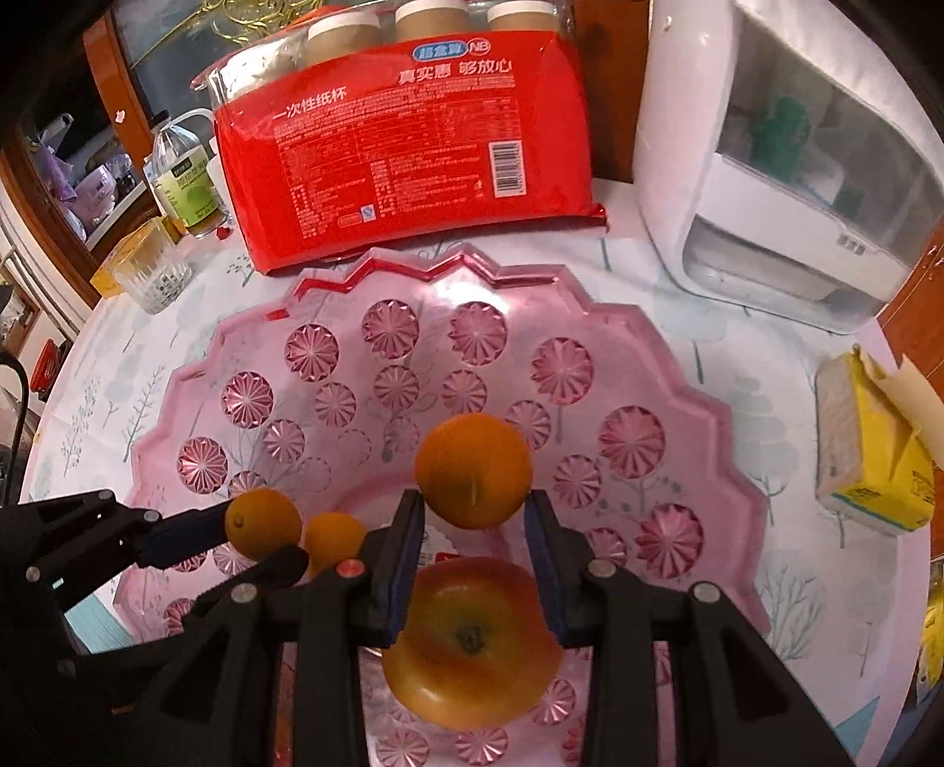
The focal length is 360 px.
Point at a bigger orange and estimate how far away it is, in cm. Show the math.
Pixel: (473, 462)
Opposite edges: (433, 511), (514, 430)
Span in the image = sqrt((514 - 433)**2 + (511 - 430)**2) = 115 px
True span ~ 3.6 cm
Depth = focal length * true span / span in the image = 360 * 3.6 / 115 = 11.3 cm
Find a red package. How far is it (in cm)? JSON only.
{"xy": [420, 137], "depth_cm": 18.7}
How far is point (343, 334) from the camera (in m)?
0.171
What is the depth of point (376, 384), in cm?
17.8
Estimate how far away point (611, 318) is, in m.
0.137
